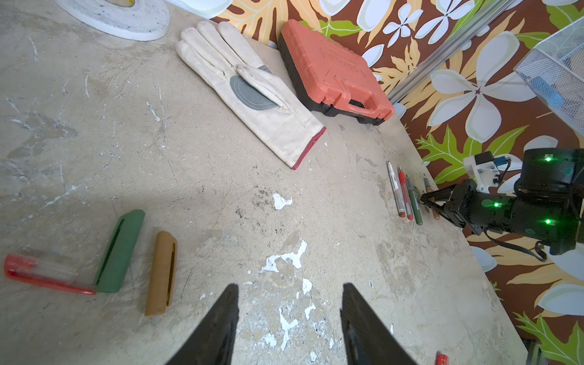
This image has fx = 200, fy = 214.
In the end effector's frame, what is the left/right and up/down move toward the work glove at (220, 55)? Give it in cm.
You'd move 10.6 cm left and 10.6 cm up.

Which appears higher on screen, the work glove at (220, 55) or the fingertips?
In the photo, the work glove at (220, 55) appears higher than the fingertips.

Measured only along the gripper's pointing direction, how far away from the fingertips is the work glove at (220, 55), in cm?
Roughly 29.0 cm.

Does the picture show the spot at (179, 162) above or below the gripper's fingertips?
In the picture, the spot at (179, 162) is above the gripper's fingertips.

